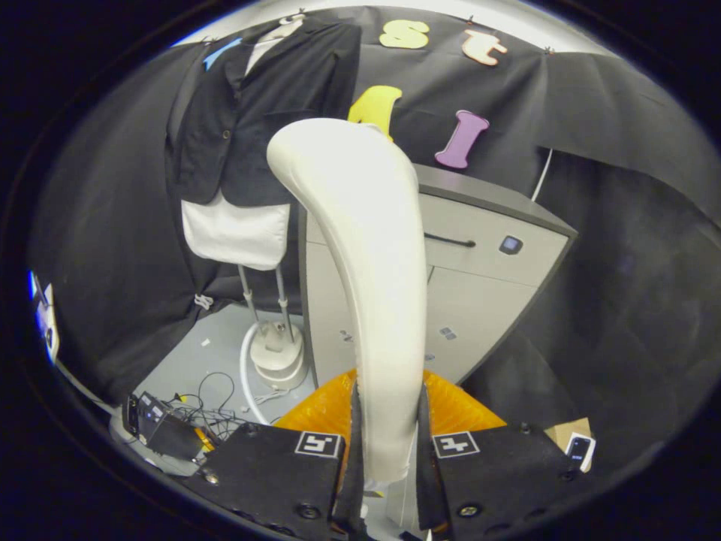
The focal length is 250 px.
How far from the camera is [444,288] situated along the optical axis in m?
0.478

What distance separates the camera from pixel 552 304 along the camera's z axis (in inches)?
26.78

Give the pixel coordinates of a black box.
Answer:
(165, 428)

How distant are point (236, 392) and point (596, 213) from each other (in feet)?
5.477

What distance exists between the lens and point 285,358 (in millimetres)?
878

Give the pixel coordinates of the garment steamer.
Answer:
[372, 248]

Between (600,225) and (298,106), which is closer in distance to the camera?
(298,106)

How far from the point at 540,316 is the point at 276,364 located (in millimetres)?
1040

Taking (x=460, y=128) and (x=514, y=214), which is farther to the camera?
(x=460, y=128)

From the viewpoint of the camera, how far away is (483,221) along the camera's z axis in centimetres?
37.0

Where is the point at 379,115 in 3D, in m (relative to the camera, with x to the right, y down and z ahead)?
(0.043, -0.619, 0.692)

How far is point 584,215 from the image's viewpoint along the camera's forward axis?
0.527 meters

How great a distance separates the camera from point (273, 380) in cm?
86.1

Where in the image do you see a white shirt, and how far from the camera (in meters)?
(236,230), 0.514 meters

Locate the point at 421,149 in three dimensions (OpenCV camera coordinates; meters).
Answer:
(0.212, -0.523, 0.801)

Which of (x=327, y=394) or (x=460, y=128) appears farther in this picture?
(x=460, y=128)

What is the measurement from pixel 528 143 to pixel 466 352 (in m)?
0.931

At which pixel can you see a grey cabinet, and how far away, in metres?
[485,263], 0.421 metres

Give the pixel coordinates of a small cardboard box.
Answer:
[577,428]

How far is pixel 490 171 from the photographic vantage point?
824 mm

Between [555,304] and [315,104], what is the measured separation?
98.2cm

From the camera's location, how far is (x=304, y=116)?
0.374m

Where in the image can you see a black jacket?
(259,105)
